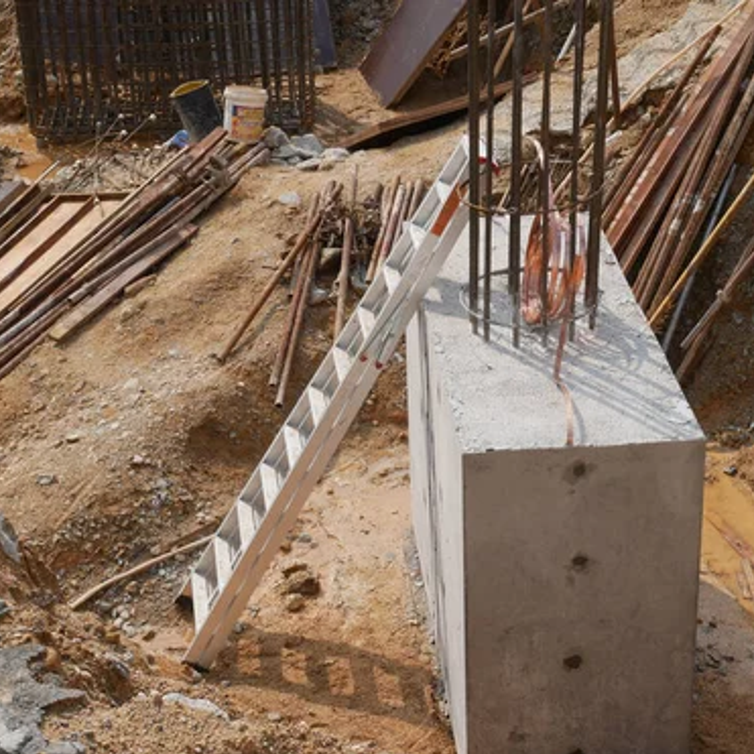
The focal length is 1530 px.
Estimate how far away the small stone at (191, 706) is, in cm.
671.9
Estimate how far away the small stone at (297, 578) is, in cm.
1032.0
